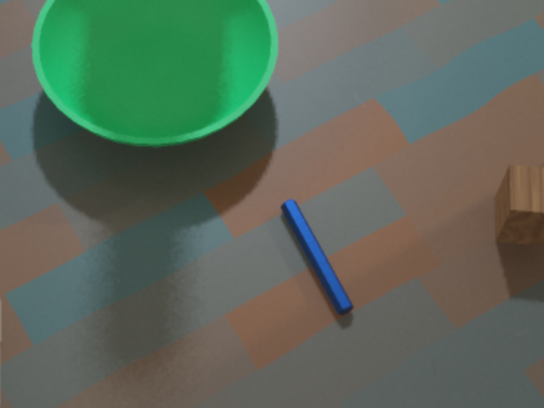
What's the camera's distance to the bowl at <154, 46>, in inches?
20.1 inches
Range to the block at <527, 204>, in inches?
17.7 inches
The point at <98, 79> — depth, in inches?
19.6 inches
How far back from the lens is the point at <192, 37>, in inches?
20.2 inches
